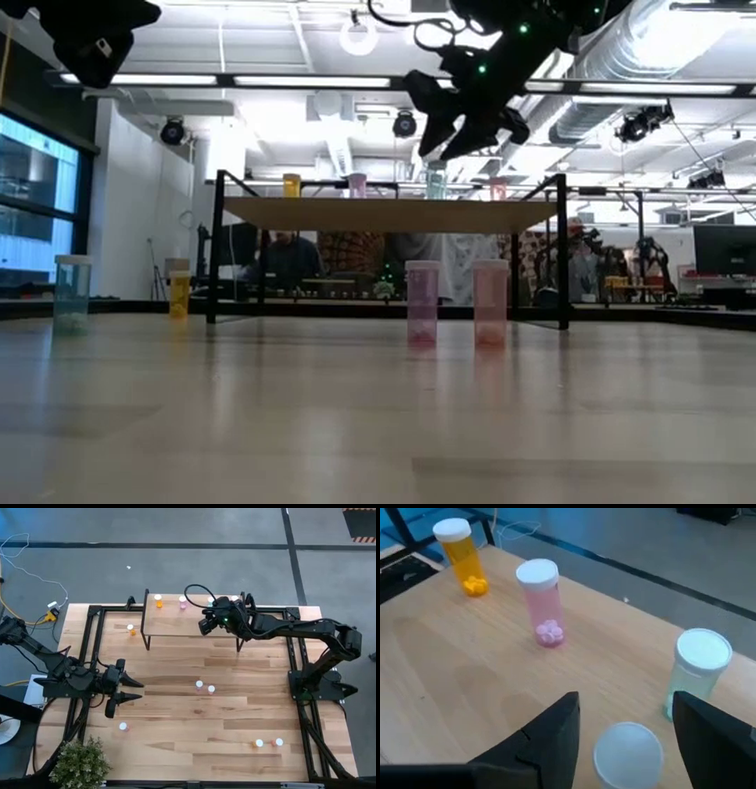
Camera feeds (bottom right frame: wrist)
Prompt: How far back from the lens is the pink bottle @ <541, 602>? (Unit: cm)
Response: 19.9 cm.

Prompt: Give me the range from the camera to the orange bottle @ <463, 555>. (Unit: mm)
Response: 251 mm.

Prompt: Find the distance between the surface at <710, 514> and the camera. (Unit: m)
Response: 2.301 m.

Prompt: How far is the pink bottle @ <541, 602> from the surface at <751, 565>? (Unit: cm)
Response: 217.0 cm.

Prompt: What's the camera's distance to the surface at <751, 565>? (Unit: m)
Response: 1.875 m.

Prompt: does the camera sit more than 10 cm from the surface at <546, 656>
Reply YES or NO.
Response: YES.

